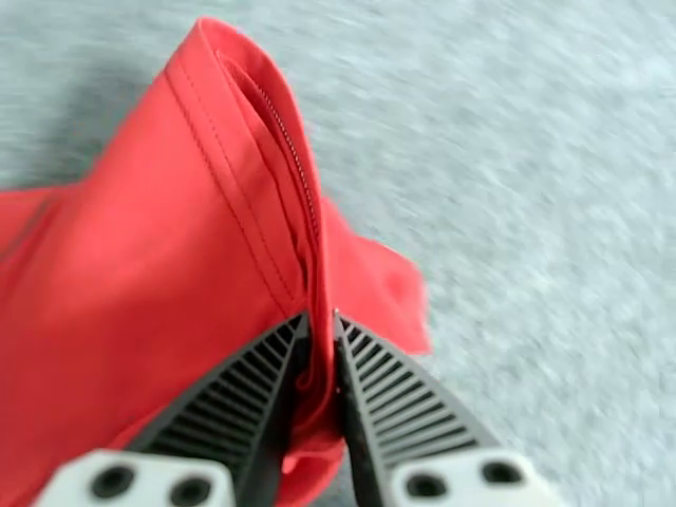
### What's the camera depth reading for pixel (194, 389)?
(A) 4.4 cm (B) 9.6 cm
B

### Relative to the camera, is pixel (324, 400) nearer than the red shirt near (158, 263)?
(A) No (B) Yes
B

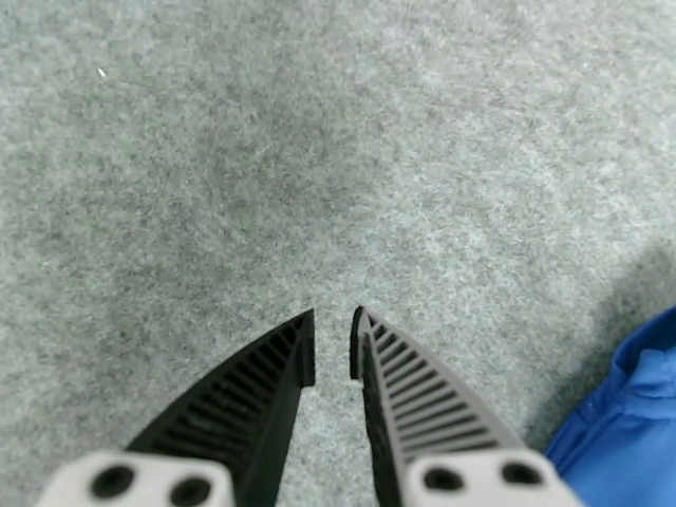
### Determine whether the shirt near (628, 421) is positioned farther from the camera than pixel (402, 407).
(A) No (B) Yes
B

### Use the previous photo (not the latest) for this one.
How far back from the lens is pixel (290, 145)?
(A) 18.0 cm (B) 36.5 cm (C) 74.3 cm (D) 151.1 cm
A

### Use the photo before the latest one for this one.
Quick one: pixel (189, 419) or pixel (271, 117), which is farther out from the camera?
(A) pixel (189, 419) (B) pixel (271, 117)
B

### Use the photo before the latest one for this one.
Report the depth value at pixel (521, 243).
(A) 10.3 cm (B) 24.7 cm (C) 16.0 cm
B

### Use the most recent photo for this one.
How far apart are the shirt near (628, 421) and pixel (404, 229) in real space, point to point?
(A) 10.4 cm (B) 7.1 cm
A

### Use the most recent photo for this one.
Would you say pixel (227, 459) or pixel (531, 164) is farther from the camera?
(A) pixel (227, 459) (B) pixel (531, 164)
B

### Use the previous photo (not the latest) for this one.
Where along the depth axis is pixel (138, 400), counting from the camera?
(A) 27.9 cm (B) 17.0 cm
B

